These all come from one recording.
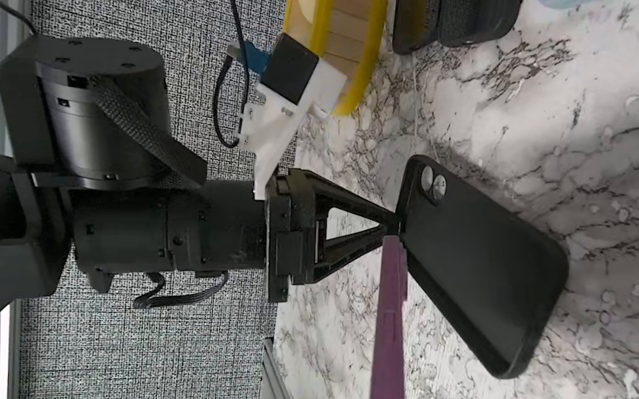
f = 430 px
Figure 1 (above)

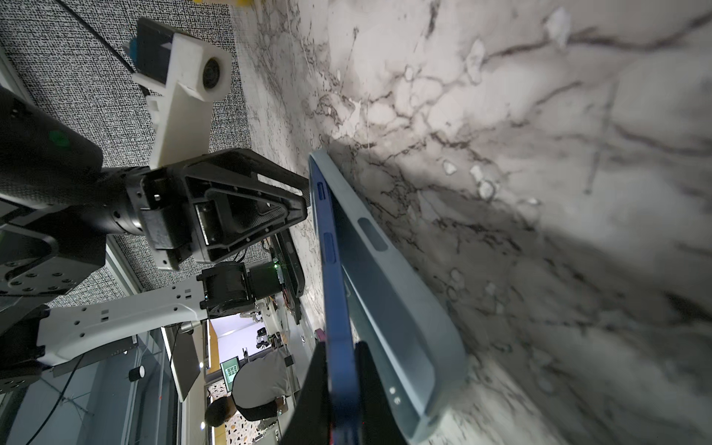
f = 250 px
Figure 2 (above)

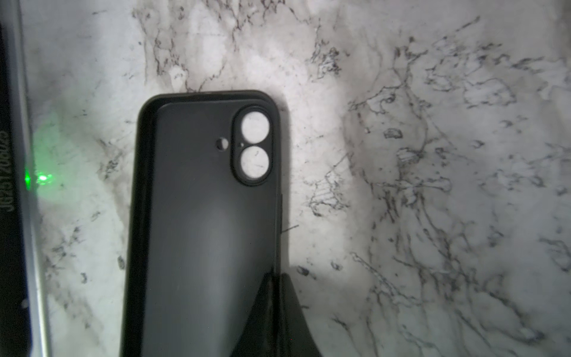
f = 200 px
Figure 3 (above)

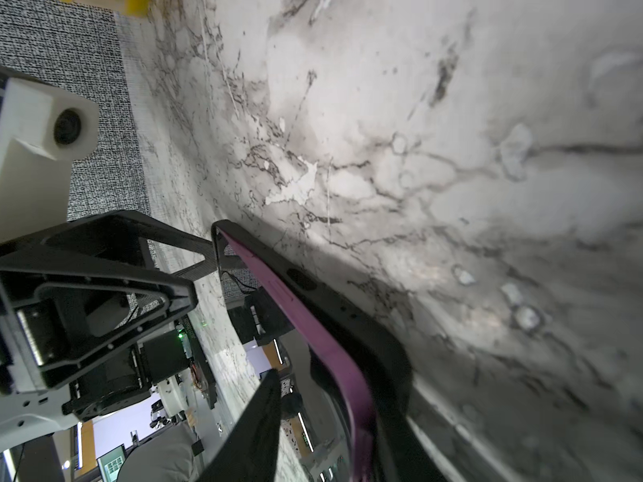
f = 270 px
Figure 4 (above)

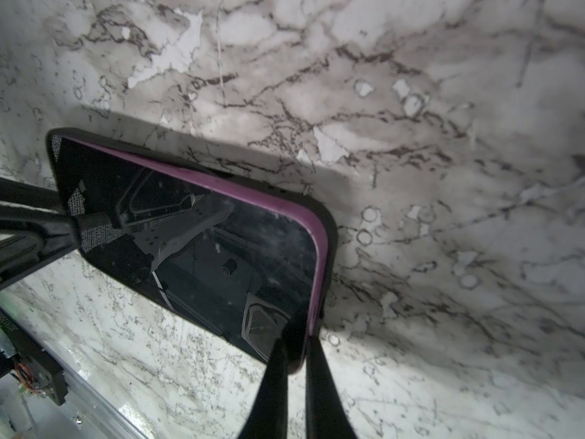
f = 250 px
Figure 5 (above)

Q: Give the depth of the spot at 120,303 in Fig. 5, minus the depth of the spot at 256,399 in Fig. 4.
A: 3.8 inches
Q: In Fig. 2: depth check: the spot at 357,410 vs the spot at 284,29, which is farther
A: the spot at 284,29
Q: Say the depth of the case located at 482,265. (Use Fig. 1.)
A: 9.0 inches
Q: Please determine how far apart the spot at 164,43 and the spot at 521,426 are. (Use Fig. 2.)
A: 9.4 inches
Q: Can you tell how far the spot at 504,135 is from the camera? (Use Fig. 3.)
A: 3.9 inches
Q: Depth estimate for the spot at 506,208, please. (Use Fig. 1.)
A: 8.8 inches
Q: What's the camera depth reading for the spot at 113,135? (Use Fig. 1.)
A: 9.4 inches
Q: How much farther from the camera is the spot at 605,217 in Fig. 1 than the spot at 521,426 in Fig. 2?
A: 3.4 inches
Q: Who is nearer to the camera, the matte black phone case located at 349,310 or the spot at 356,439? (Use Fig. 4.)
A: the spot at 356,439
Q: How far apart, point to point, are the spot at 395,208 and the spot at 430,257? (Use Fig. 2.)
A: 1.0 inches
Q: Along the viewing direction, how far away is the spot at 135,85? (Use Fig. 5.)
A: 4.1 inches
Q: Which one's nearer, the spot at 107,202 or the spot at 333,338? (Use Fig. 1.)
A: the spot at 107,202
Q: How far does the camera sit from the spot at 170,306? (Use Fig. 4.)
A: 6.0 inches
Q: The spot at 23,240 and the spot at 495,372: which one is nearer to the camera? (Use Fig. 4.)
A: the spot at 495,372
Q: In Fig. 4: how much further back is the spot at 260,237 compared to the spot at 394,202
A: 3.1 inches
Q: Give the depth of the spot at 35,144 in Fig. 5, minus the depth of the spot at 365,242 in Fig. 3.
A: 2.3 inches
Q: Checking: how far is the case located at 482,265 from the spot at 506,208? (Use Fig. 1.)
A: 1.3 inches
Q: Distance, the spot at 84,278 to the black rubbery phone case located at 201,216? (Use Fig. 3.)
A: 2.8 inches
